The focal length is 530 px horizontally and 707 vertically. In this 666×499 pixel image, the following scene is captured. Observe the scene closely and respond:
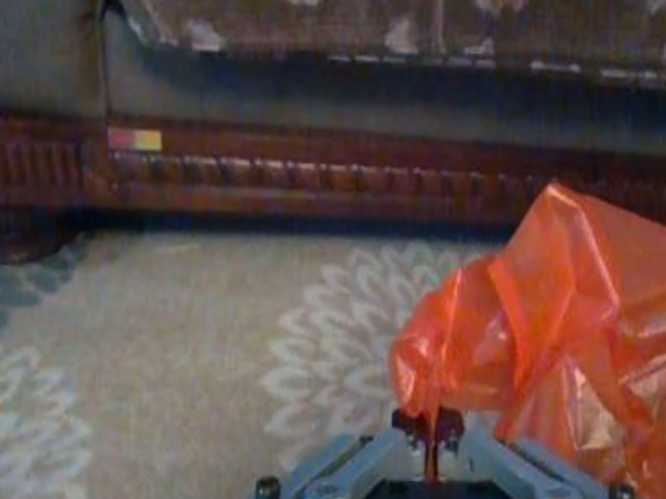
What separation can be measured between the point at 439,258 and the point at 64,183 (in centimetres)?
50.1

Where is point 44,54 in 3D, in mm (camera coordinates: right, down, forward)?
(-298, -153, 592)

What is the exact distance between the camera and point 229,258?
760 millimetres

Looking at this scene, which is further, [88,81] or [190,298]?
[190,298]

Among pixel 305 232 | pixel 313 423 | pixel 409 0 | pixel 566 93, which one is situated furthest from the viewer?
pixel 305 232

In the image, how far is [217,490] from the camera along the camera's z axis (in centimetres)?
52.3

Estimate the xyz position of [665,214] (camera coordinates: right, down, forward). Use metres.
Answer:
(0.504, -0.040, 0.745)

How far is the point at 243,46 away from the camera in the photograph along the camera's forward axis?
530mm

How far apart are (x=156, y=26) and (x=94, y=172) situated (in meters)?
0.19

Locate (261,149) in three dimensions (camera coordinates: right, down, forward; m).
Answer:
(-0.084, -0.092, 0.662)

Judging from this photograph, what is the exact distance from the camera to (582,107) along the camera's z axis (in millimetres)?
676

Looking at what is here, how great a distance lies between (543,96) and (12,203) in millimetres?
649

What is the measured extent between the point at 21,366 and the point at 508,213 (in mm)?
602

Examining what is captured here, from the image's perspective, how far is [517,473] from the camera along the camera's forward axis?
0.440 feet

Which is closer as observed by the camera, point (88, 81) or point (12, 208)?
point (88, 81)

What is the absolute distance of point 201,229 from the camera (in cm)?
79.8

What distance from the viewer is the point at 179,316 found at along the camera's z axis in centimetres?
67.8

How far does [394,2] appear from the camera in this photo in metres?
0.51

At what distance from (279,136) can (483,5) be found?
0.884 feet

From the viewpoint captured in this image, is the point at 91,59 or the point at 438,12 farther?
the point at 91,59

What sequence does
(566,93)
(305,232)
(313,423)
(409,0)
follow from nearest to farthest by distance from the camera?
(409,0) → (313,423) → (566,93) → (305,232)

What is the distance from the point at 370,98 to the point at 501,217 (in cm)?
23.3

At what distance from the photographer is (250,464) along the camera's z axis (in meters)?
0.54
